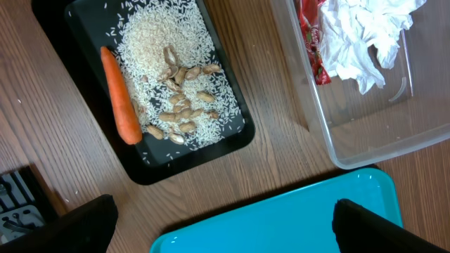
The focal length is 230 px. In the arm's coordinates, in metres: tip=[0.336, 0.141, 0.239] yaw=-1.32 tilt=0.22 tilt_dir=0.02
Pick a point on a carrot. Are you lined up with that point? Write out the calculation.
Carrot: pixel (127, 122)
Going straight down, the gripper lands at: (217, 110)
Gap right in the image ≈ -0.122 m
Gap up in the image ≈ -0.012 m
Image right, in the arm's axes = (cos(yaw), sin(yaw)) = (cos(-1.32), sin(-1.32)) = (0.248, -0.969)
Image up, in the arm's axes = (-sin(yaw), cos(yaw)) = (0.969, 0.248)
Move = gap right × image right + gap up × image up = -0.122 × (0.248, -0.969) + (-0.012) × (0.969, 0.248) = (-0.042, 0.115) m
New position = tip + move = (0.336, 0.141) + (-0.042, 0.115) = (0.294, 0.256) m
Length of the move = √((-0.042)² + 0.115²) = 0.122 m
Lined up (within 0.02 m)? 0.122 ≥ 0.02, so no
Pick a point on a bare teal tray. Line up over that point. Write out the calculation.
Bare teal tray: pixel (280, 225)
Going straight down, the gripper lands at: (217, 110)
Gap right in the image ≈ 0.106 m
Gap up in the image ≈ -0.195 m
Image right, in the arm's axes = (cos(yaw), sin(yaw)) = (cos(-1.32), sin(-1.32)) = (0.248, -0.969)
Image up, in the arm's axes = (-sin(yaw), cos(yaw)) = (0.969, 0.248)
Move = gap right × image right + gap up × image up = 0.106 × (0.248, -0.969) + (-0.195) × (0.969, 0.248) = (-0.163, -0.151) m
New position = tip + move = (0.336, 0.141) + (-0.163, -0.151) = (0.173, -0.010) m
Length of the move = √((-0.163)² + (-0.151)²) = 0.222 m
Already lined up (within 0.02 m)? 0.222 ≥ 0.02, so no
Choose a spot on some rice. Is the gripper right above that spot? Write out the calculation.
Rice: pixel (164, 24)
Going straight down, the gripper lands at: (217, 110)
Gap right in the image ≈ -0.068 m
Gap up in the image ≈ 0.116 m
Image right, in the arm's axes = (cos(yaw), sin(yaw)) = (cos(-1.32), sin(-1.32)) = (0.248, -0.969)
Image up, in the arm's axes = (-sin(yaw), cos(yaw)) = (0.969, 0.248)
Move = gap right × image right + gap up × image up = -0.068 × (0.248, -0.969) + 0.116 × (0.969, 0.248) = (0.096, 0.095) m
New position = tip + move = (0.336, 0.141) + (0.096, 0.095) = (0.432, 0.236) m
Length of the move = √(0.096² + 0.095²) = 0.135 m
Lined up (within 0.02 m)? 0.135 ≥ 0.02, so no
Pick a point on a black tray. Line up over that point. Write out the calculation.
Black tray: pixel (80, 57)
Going straight down, the gripper lands at: (217, 110)
Gap right in the image ≈ -0.182 m
Gap up in the image ≈ 0.074 m
Image right, in the arm's axes = (cos(yaw), sin(yaw)) = (cos(-1.32), sin(-1.32)) = (0.248, -0.969)
Image up, in the arm's axes = (-sin(yaw), cos(yaw)) = (0.969, 0.248)
Move = gap right × image right + gap up × image up = -0.182 × (0.248, -0.969) + 0.074 × (0.969, 0.248) = (0.027, 0.195) m
New position = tip + move = (0.336, 0.141) + (0.027, 0.195) = (0.363, 0.336) m
Length of the move = √(0.027² + 0.195²) = 0.197 m
Already lined up (within 0.02 m)? 0.197 ≥ 0.02, so no
